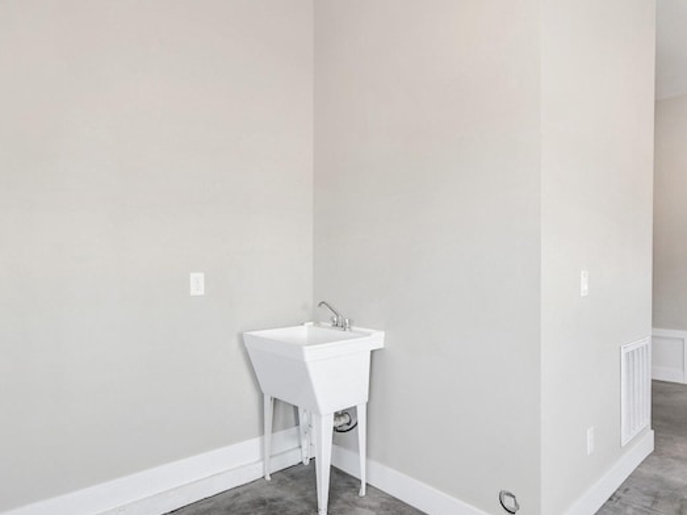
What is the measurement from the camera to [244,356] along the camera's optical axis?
2.47m

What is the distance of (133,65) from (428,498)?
249cm

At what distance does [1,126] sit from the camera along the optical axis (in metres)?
1.73

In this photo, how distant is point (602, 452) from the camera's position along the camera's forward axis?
2.26 m

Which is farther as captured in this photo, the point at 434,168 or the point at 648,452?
the point at 648,452

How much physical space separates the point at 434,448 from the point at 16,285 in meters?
1.96

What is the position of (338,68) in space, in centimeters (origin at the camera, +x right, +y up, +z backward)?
(-3, 112, -268)

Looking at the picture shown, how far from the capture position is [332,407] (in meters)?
2.13

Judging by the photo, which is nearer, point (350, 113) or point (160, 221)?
point (160, 221)

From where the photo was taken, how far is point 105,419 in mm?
1967

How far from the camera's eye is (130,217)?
2060mm

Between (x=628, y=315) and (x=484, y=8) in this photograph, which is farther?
(x=628, y=315)

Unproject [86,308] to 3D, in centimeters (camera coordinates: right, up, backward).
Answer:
(-114, -22, -192)

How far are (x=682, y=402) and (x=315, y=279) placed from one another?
3.48 meters

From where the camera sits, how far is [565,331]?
192 cm

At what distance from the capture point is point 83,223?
1.92 metres

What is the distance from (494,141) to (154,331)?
1792 millimetres

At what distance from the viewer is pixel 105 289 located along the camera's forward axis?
198 cm

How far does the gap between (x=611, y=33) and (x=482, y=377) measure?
188 cm

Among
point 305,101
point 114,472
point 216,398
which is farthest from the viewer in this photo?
point 305,101

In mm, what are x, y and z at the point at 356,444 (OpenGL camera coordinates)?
(72, -1050, -2479)

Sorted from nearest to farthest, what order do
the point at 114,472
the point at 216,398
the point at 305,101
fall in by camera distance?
the point at 114,472, the point at 216,398, the point at 305,101

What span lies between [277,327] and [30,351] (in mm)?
1233
